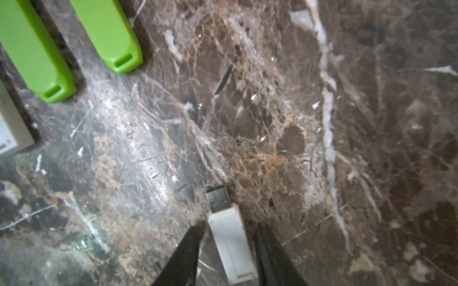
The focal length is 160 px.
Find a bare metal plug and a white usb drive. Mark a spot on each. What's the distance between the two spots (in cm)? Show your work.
Bare metal plug: at (217, 199), depth ≈ 9.4 cm
White usb drive: at (230, 245), depth ≈ 9.1 cm
Offset in the image plane ≈ 2.5 cm
Depth offset = 9.4 − 9.1 = 0.3 cm
Distance = √(offset in the image plane² + depth offset²) = √(2.5² + 0.3²) = 2.5 cm
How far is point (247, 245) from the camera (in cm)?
9.1
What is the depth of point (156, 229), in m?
0.099
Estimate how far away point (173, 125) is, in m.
0.091
